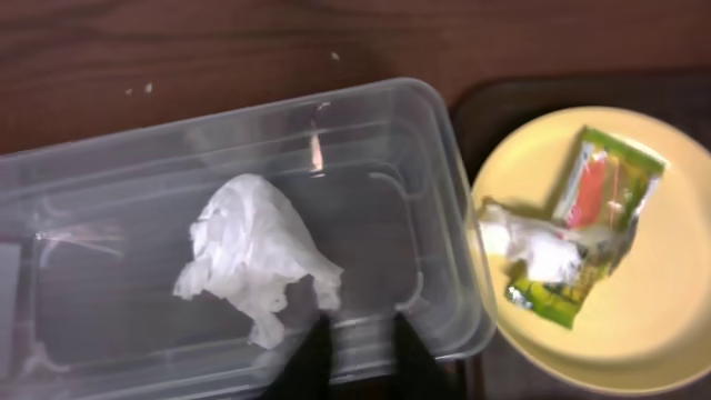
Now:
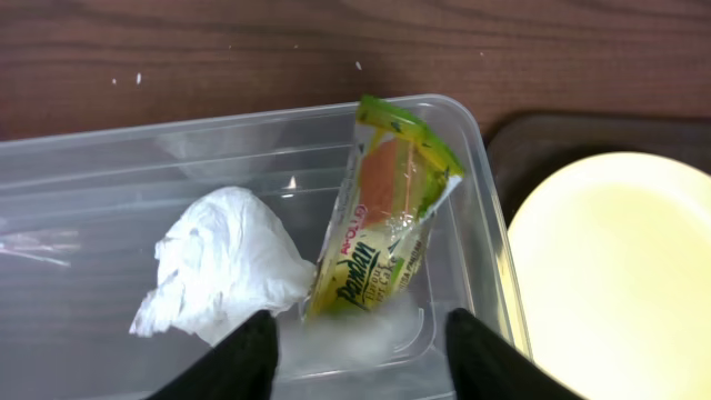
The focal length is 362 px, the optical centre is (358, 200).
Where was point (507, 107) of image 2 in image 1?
[471, 79]
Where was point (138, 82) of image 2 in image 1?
[149, 90]
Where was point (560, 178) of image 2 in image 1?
[518, 137]
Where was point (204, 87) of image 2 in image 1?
[209, 89]
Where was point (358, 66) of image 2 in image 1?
[334, 56]
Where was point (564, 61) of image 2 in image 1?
[522, 31]
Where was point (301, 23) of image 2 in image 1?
[285, 24]
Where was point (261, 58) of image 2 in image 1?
[254, 58]
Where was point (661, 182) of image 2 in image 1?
[610, 132]
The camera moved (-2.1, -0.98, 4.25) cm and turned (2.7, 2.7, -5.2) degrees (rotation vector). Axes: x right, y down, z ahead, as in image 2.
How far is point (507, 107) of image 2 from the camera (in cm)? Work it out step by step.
In image 1: (471, 79)
Lens distortion: small
With the camera's turn undone = (471, 79) rotated by (-2.7, -2.7, 5.2) degrees = (461, 109)
Parallax in x = 461 - 507 = -46 px
Pixels from centre = 461 - 358 = 103 px
Depth = (focal length * move right - pixels from centre * move ahead) / parallax = (362 * (-2.1) - 103 * 4.25) / (-46) = (-760.2 - 437.75) / (-46) = -1197.95 / (-46) = 26.0 cm
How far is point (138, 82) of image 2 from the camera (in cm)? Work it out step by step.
In image 1: (149, 90)
Lens distortion: small
With the camera's turn undone = (149, 90) rotated by (-2.7, -2.7, 5.2) degrees = (139, 86)
Parallax in y = 86 - 82 = 4 px, too small to triangulate
Depth ≈ 26.0 cm
